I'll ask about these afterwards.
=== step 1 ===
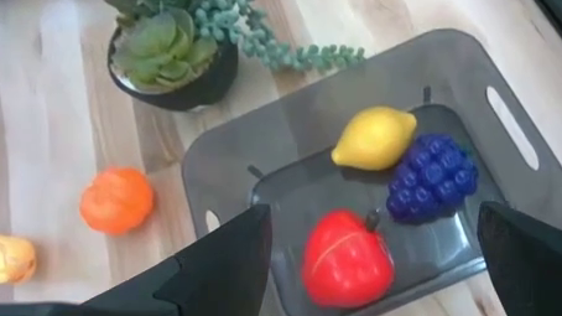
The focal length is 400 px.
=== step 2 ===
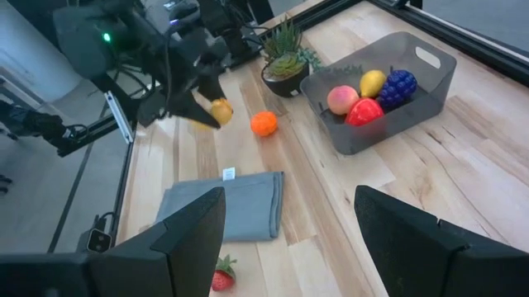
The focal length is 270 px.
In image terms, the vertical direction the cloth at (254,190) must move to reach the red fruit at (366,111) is up.
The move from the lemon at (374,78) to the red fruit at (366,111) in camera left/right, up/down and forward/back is 3.3 centimetres to the left, 6.3 centimetres down and 5.2 centimetres back.
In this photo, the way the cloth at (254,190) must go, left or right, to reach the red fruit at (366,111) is right.
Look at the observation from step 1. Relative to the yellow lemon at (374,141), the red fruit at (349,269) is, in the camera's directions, 1.8 centimetres to the left, 7.5 centimetres down and 3.7 centimetres back.
